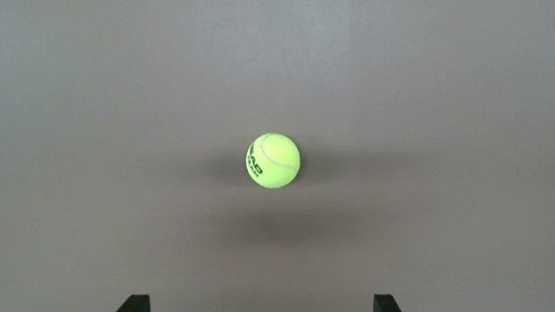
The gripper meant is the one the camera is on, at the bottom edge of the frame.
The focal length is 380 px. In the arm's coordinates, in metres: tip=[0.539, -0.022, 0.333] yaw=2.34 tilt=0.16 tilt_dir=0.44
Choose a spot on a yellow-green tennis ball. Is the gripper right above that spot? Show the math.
Yellow-green tennis ball: at (274, 159)
Going straight down, the gripper lands at: (290, 154)
Error right in the image ≈ -0.018 m
Error up in the image ≈ -0.004 m
Image right, in the arm's axes = (cos(yaw), sin(yaw)) = (cos(2.34), sin(2.34)) = (-0.696, 0.718)
Image up, in the arm's axes = (-sin(yaw), cos(yaw)) = (-0.718, -0.696)
Move = error right × image right + error up × image up = -0.018 × (-0.696, 0.718) + (-0.004) × (-0.718, -0.696) = (0.015, -0.010) m
Goal = tip + move = (0.539, -0.022) + (0.015, -0.010) = (0.554, -0.032) m
Distance to move = √(0.015² + (-0.010)²) = 0.018 m
Lined up (within 0.02 m)? 0.018 < 0.02, so yes
